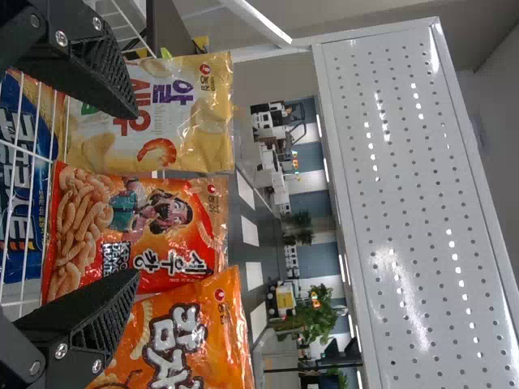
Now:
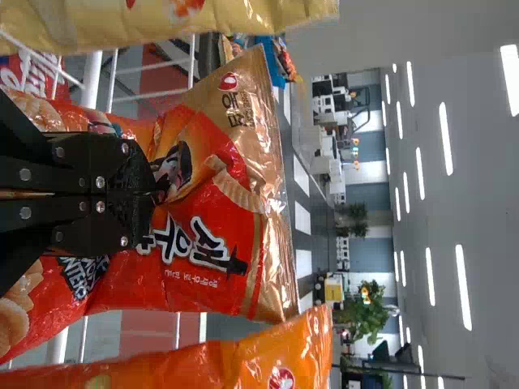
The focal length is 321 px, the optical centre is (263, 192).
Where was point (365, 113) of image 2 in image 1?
[301, 127]
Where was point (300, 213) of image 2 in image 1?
[247, 227]
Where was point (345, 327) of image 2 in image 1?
[298, 331]
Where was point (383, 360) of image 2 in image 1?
[334, 356]
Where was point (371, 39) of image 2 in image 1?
[294, 75]
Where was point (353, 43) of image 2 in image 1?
[280, 78]
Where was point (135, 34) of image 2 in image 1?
[138, 170]
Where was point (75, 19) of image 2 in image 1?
[107, 164]
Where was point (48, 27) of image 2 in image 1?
[90, 166]
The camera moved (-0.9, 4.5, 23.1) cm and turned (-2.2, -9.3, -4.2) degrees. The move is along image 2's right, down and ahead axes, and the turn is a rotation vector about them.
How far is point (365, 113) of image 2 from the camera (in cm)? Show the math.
Same point in image 1: (301, 127)
Lens distortion: small
Without the rotation = (301, 127) rotated by (2.2, 9.3, 4.2) degrees = (361, 117)
Disparity in x = 361 - 365 = -4 px, too small to triangulate
Depth by eye: about 718.5 cm
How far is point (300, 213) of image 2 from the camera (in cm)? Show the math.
Same point in image 1: (247, 227)
Lens distortion: small
Without the rotation = (247, 227) rotated by (2.2, 9.3, 4.2) degrees = (297, 215)
Disparity in x = 297 - 300 = -3 px, too small to triangulate
Depth by eye: about 579.1 cm
